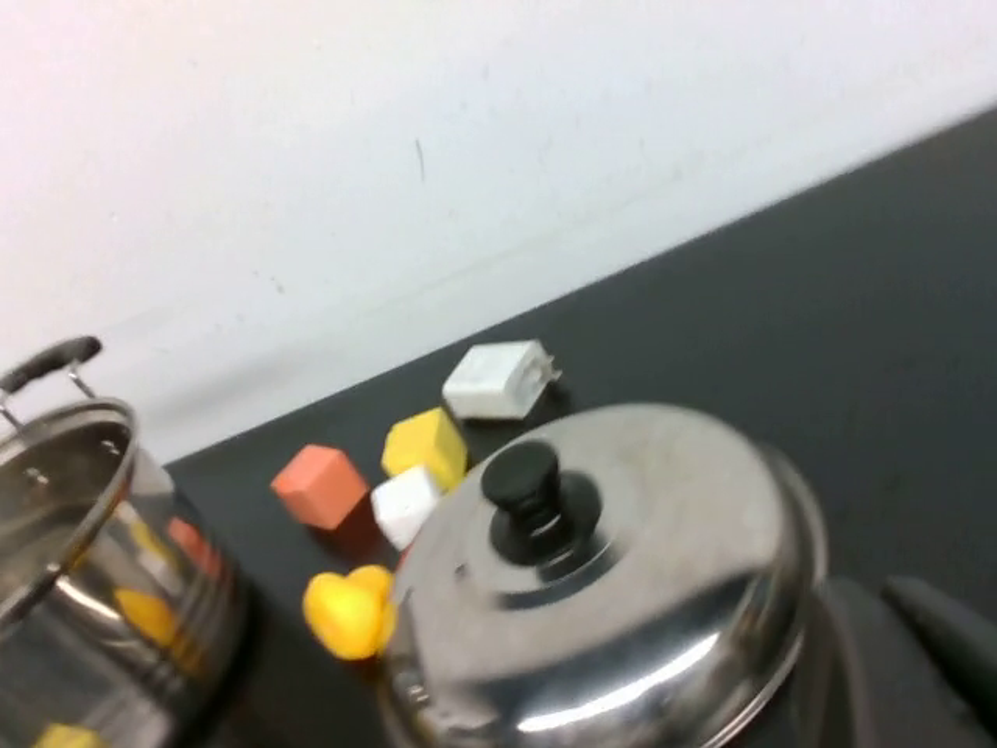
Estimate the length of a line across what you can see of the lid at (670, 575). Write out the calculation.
True size ≈ 19.7 cm
Endpoints: (398, 575), (824, 575)
Apparent size = 824 - 398 = 426 px
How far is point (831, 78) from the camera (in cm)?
61.7
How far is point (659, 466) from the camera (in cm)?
43.6
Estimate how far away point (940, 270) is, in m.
0.513
